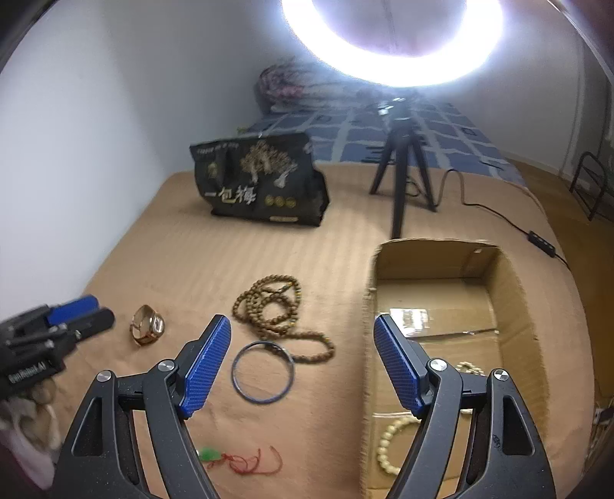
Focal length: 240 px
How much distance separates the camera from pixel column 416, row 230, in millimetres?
About 333 millimetres from the camera.

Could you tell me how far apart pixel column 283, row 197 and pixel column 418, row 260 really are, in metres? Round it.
My estimate is 0.21 metres.

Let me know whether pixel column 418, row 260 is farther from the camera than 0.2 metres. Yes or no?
yes

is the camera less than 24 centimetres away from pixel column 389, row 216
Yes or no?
no

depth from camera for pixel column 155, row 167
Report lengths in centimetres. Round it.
Estimated at 54 centimetres.

